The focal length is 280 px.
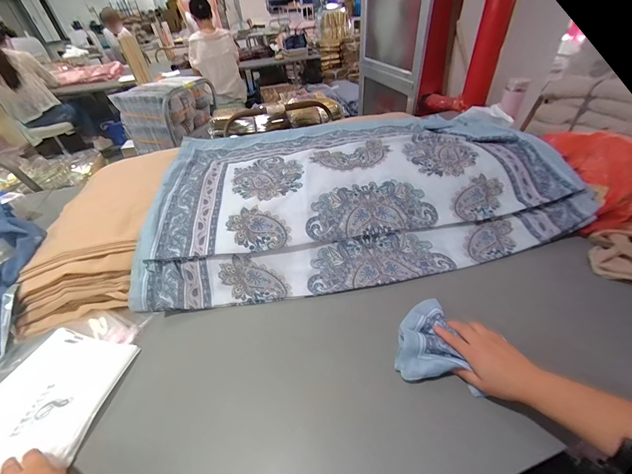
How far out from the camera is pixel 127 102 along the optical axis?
1.616 meters

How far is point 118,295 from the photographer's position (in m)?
0.592

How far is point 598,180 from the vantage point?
749mm

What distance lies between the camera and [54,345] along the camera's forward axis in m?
0.529

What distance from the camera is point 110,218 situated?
2.352 feet

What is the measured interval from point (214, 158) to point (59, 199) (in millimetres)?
605

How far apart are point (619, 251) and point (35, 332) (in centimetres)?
125.9

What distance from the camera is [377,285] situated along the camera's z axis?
597 mm

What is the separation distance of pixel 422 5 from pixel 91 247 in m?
1.712

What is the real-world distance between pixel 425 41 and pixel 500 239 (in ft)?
4.206

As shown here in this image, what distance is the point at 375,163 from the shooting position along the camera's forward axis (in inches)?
31.40

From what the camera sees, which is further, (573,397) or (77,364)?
(77,364)

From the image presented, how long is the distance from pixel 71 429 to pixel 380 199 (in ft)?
2.374

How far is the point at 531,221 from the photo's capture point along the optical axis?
2.241 feet

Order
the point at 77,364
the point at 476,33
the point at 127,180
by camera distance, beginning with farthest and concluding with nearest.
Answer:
the point at 476,33
the point at 127,180
the point at 77,364

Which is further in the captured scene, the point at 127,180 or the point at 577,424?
the point at 127,180

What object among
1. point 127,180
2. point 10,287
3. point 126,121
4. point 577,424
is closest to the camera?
point 577,424

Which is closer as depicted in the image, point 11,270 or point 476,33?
point 11,270

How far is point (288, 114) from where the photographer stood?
1.275 meters

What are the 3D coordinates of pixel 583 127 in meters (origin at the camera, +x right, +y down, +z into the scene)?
(1.172, -0.478, 1.211)

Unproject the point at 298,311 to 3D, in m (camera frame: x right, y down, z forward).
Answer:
(-0.036, 0.157, 0.579)

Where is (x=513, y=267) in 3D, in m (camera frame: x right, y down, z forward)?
(0.519, 0.080, 0.727)

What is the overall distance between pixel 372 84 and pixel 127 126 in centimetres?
161.0
